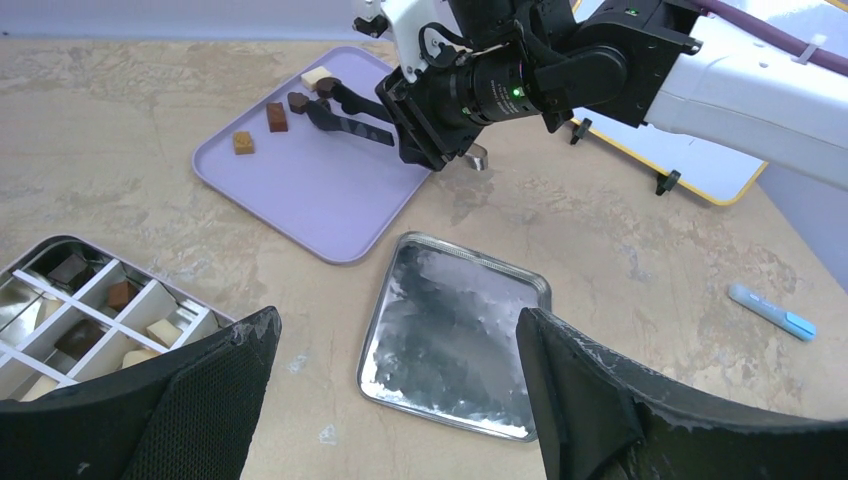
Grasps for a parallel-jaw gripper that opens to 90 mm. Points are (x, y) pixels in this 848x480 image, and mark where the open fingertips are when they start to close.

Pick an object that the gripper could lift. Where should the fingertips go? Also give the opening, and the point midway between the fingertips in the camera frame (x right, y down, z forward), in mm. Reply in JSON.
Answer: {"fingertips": [[224, 146], [264, 146]], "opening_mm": 44, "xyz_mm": [-213, -112, 491]}

